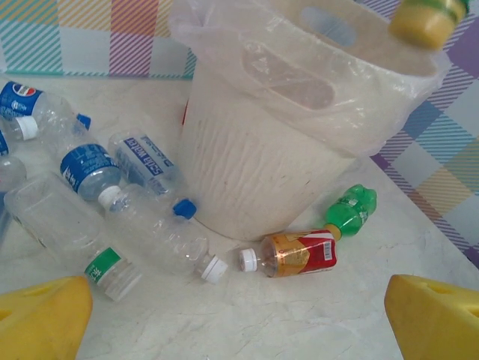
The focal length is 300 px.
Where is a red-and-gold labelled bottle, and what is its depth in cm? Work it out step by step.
Pixel: (308, 251)
Opposite edges: (240, 260), (335, 248)
Apparent span = sqrt((335 - 240)^2 + (260 - 248)^2) = 96 px
Physical span ≈ 13.2 cm
Depth = focal length * physical span / apparent span = 300 * 13.2 / 96 = 41.2 cm
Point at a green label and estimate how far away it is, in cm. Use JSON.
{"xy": [108, 258], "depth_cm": 31.8}
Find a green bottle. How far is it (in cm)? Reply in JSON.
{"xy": [355, 206], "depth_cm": 49.4}
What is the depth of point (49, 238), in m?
0.302
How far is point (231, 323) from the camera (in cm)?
35.8
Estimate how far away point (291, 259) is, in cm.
39.2
